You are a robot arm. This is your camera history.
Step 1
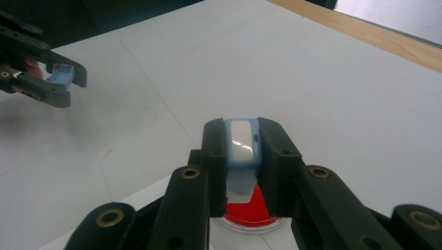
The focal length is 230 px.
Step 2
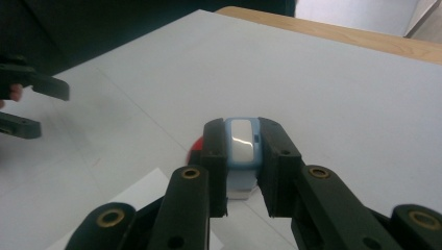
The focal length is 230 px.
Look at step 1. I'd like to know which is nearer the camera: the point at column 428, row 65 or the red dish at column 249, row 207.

the red dish at column 249, row 207

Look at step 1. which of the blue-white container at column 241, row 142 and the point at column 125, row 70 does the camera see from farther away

the point at column 125, row 70

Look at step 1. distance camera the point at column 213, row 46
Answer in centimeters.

36.1 cm

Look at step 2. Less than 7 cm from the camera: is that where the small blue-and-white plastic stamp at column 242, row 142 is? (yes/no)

no

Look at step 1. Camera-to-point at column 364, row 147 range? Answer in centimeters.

21.9 cm

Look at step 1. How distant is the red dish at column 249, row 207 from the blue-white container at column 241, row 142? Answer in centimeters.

10.4 cm

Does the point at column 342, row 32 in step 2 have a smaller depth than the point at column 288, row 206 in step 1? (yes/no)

no

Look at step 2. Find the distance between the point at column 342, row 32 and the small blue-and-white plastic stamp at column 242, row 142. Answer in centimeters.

43.3 cm

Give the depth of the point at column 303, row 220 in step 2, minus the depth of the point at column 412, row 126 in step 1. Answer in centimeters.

-16.0 cm

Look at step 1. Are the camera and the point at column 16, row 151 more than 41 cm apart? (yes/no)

no

